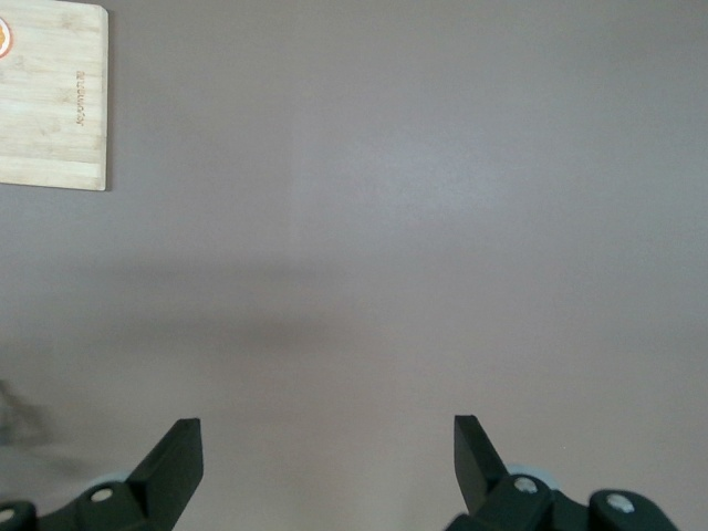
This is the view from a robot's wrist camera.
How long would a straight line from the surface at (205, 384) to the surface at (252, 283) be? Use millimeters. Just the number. 169
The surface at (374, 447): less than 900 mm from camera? yes
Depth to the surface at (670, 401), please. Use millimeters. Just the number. 649
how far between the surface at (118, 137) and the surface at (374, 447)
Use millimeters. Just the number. 581
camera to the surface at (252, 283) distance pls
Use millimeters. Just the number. 618
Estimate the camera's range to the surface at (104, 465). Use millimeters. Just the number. 646
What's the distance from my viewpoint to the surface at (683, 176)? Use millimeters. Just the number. 609
